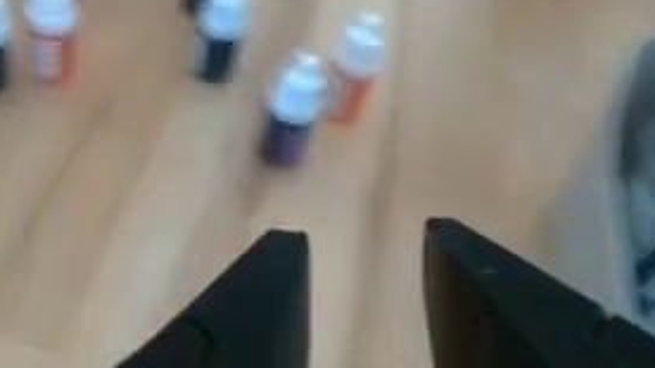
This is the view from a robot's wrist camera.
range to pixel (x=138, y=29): 332 mm.
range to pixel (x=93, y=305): 243 mm.
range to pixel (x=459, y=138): 340 mm.
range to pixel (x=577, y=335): 71 mm.
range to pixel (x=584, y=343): 70 mm.
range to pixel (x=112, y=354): 234 mm.
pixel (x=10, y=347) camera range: 227 mm.
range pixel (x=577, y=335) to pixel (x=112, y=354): 189 mm.
